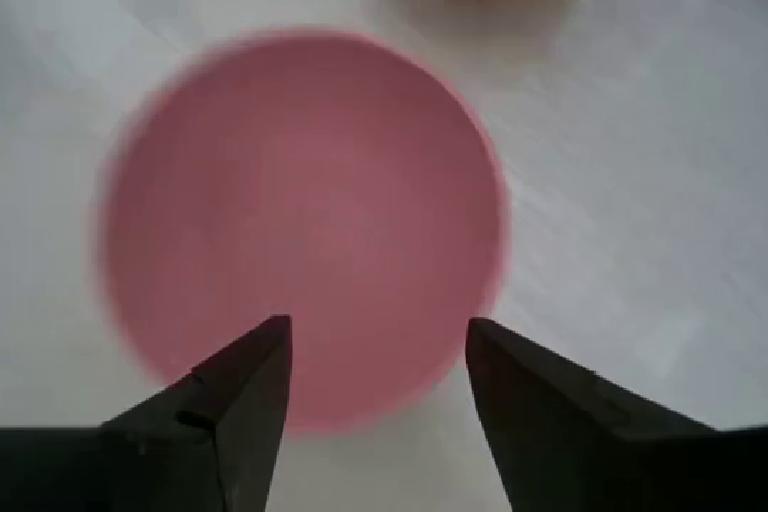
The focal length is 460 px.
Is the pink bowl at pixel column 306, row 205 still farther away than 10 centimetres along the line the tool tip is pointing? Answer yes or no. Yes
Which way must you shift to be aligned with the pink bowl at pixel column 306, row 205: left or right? Confirmed: left.
